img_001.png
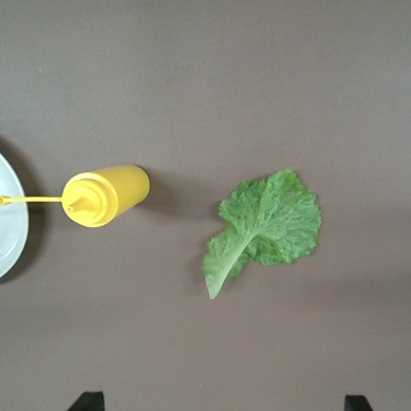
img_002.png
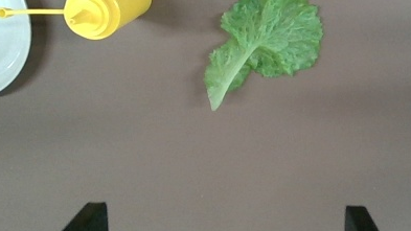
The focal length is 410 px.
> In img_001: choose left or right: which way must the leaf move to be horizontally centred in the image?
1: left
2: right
1
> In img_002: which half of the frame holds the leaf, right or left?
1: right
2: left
1
